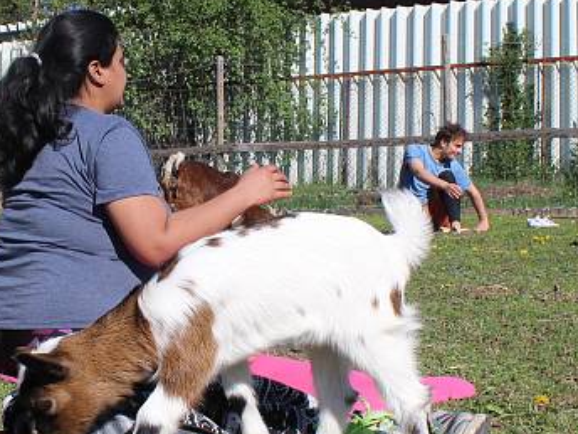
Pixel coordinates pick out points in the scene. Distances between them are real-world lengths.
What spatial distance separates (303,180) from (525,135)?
3.50 metres

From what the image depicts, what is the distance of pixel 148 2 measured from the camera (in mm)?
19366

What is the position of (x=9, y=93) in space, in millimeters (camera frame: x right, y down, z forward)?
(-961, -426, 3687)

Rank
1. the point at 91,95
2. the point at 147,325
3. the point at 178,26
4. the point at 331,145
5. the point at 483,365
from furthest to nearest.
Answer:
the point at 178,26, the point at 331,145, the point at 483,365, the point at 91,95, the point at 147,325

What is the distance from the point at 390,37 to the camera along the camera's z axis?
726 inches

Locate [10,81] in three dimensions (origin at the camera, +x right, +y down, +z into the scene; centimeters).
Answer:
(-96, -47, 371)

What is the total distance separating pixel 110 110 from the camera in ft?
13.1

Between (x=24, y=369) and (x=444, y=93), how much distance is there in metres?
14.5

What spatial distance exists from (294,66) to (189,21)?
2.01 meters

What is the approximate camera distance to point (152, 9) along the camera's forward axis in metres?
19.4

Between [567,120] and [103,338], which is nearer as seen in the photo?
[103,338]

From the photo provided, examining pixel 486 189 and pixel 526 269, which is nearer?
pixel 526 269

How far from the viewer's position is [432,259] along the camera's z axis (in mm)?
9903

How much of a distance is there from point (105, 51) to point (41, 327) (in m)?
1.00

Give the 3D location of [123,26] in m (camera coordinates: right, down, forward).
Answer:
(-2.99, -3.45, 19.61)

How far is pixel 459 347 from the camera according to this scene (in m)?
5.96

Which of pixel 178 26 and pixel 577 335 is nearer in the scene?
pixel 577 335

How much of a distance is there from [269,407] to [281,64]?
591 inches

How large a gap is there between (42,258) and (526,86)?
1426 centimetres

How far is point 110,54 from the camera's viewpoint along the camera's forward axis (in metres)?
3.87

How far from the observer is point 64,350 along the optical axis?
324 centimetres

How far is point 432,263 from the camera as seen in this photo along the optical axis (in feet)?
31.7

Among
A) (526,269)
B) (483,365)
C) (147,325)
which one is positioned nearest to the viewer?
(147,325)
